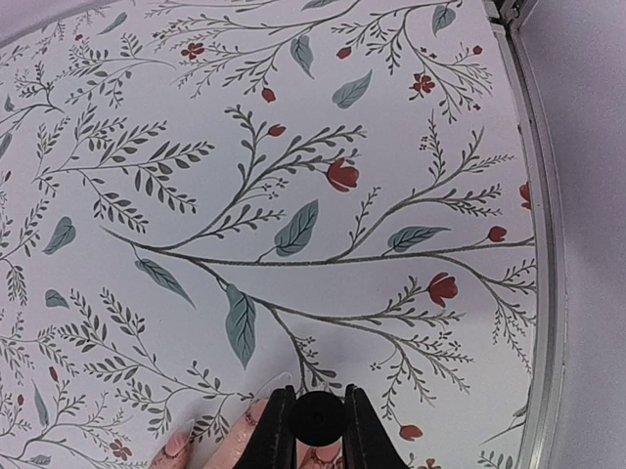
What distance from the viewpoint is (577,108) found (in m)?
0.173

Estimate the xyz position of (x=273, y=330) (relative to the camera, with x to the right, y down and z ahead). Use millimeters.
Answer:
(-19, 46, 152)

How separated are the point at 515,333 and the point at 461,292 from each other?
40 millimetres

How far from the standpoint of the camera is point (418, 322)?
0.491 feet

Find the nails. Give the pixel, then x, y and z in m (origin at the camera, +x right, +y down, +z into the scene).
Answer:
[179,446], at (-0.066, 0.104, 0.130)

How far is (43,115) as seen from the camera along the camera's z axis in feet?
0.593

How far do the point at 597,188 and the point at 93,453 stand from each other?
0.361 m

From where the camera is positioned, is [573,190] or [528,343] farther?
[573,190]

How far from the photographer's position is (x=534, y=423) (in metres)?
0.149

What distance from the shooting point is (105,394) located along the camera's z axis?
14.9 centimetres

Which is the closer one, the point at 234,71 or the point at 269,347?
the point at 269,347

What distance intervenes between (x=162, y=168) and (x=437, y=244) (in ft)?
0.491

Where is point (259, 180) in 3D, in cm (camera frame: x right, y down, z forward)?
(-2.7, -2.6, 16.4)

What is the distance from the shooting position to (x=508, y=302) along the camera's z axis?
14.9cm

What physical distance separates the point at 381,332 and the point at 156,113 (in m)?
0.174

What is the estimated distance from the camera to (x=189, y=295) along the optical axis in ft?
0.512

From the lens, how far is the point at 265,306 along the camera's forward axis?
154 millimetres
